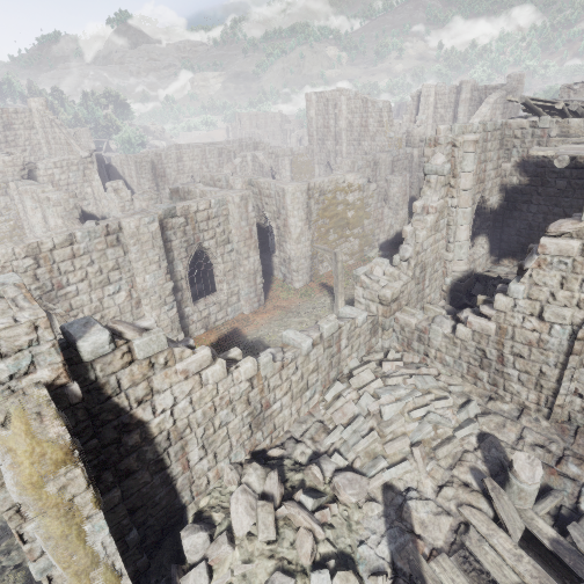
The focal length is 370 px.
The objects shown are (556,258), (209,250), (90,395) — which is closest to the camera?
(90,395)

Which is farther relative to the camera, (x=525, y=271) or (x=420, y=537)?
(x=525, y=271)

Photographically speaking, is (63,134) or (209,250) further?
(63,134)

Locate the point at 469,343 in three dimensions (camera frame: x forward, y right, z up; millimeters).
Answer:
(10478, 5054, -1423)

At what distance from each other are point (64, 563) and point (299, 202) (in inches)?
695

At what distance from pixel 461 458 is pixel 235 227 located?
1328 centimetres

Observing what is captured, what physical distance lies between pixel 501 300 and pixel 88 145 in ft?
172

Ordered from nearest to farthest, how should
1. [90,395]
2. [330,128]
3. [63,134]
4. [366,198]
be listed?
[90,395], [366,198], [63,134], [330,128]

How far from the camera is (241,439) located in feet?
29.4

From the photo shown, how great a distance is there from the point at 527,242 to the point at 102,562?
19.3 m

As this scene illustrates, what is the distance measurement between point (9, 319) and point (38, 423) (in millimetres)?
1379

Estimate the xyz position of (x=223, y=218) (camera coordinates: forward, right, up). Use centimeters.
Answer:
(1768, -329, 359)

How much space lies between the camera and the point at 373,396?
10.1 m

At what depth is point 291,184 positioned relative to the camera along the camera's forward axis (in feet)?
66.0

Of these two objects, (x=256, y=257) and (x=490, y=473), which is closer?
(x=490, y=473)

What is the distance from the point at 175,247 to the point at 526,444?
14210 millimetres

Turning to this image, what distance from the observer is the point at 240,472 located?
29.0ft

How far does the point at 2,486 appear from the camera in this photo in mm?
5351

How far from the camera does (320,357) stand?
10366 millimetres

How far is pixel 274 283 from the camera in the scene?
23.3 meters

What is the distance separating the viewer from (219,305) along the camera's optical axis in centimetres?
1907

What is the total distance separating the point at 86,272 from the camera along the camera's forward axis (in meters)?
14.2

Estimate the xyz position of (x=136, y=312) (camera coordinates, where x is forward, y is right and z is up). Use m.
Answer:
(16.04, -6.55, -0.78)
